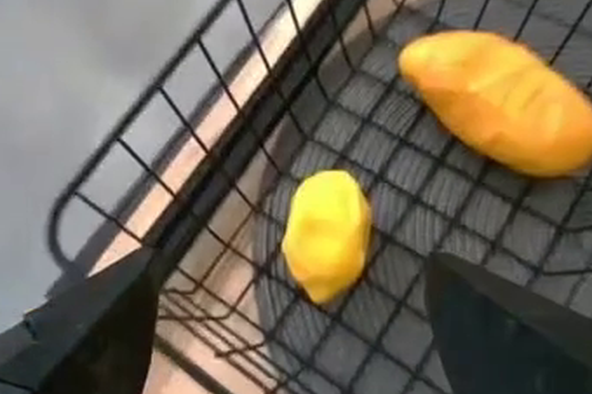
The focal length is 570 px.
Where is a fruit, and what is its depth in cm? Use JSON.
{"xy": [328, 230], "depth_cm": 29.1}
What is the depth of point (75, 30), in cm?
150.4
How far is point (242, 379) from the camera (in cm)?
31.5
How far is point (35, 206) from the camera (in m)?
1.339
